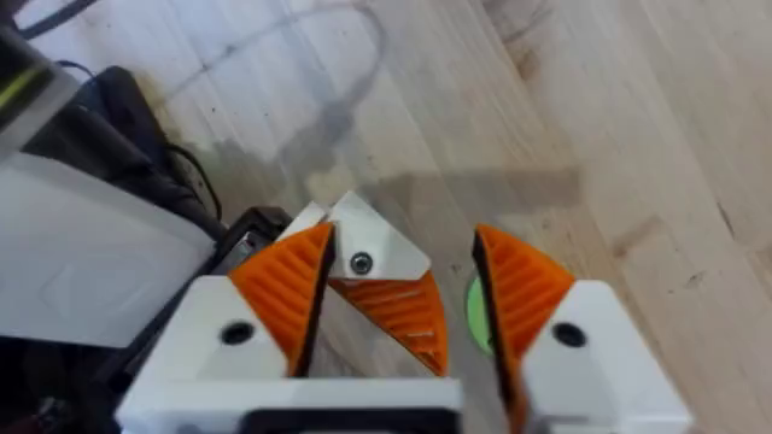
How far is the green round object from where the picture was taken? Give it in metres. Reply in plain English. Looks like 0.364 m.
